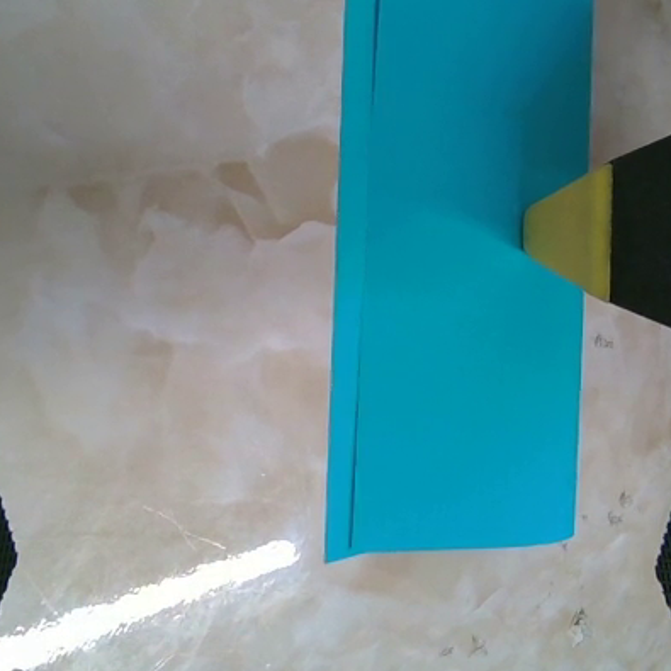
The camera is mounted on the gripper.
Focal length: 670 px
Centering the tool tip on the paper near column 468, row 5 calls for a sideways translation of 4.0 centimeters right.
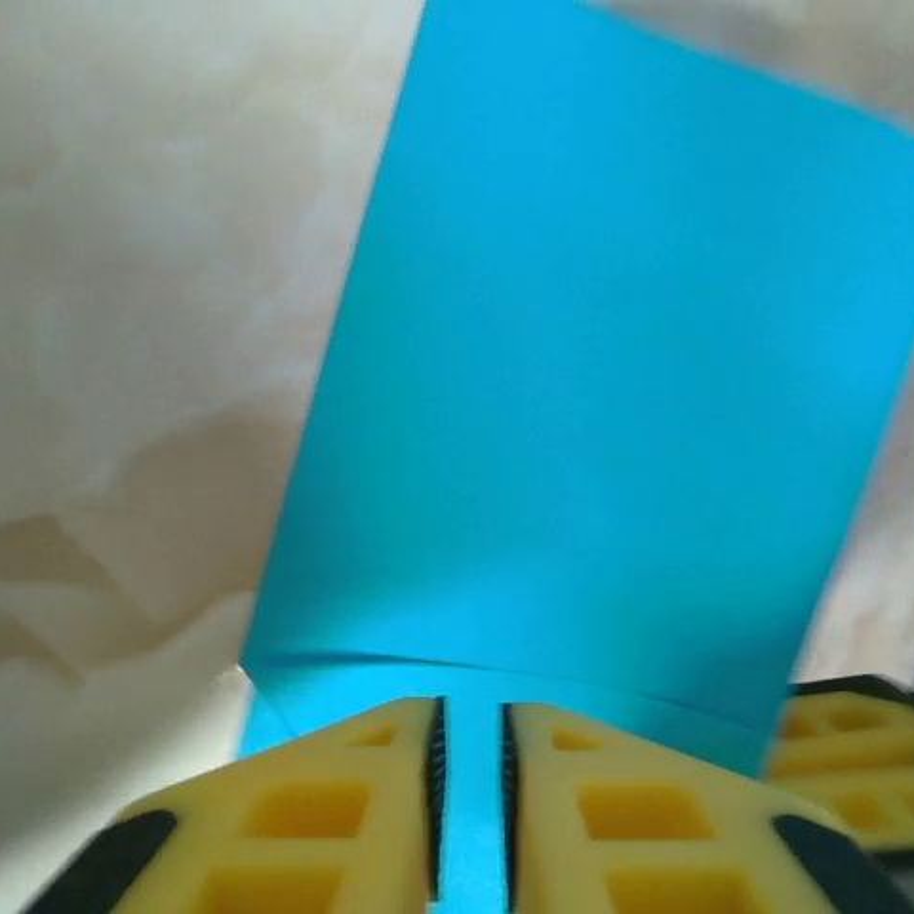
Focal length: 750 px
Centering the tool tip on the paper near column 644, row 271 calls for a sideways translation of 2.5 centimeters right.
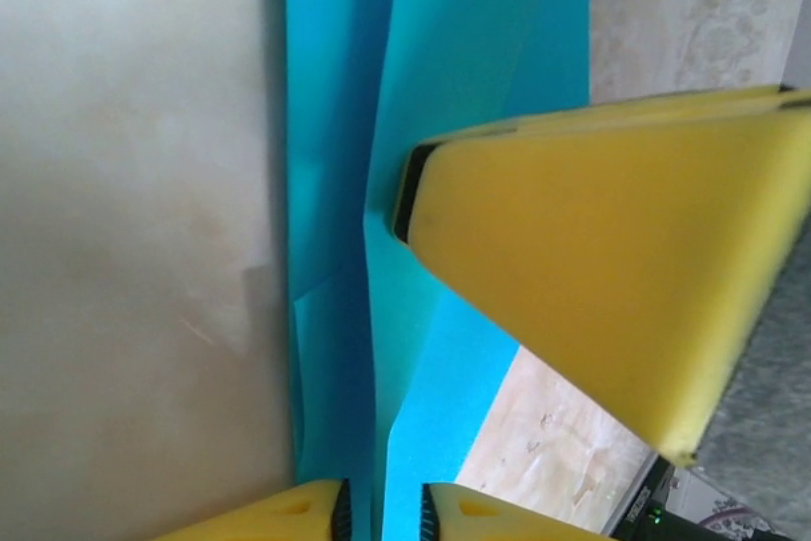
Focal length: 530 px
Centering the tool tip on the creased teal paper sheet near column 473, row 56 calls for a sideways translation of 1.6 centimeters right.
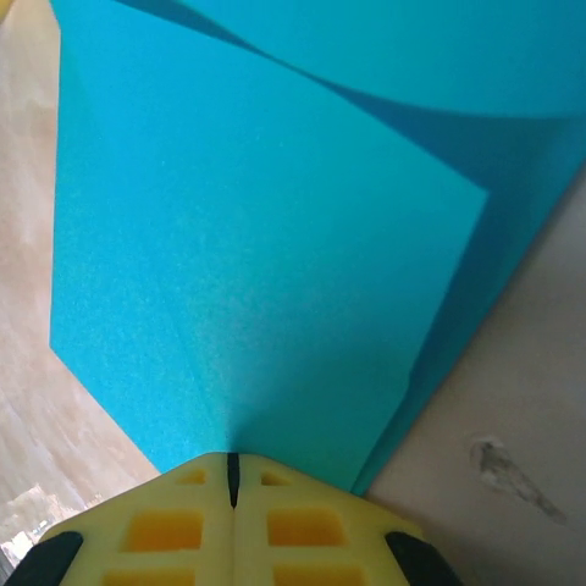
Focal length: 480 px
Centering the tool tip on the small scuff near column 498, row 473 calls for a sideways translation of 3.2 centimeters right.
